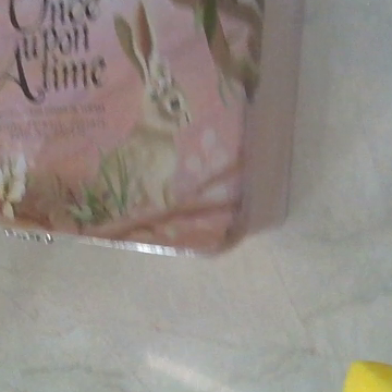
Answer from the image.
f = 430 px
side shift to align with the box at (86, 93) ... left 3.3 cm
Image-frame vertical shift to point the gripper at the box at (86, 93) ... up
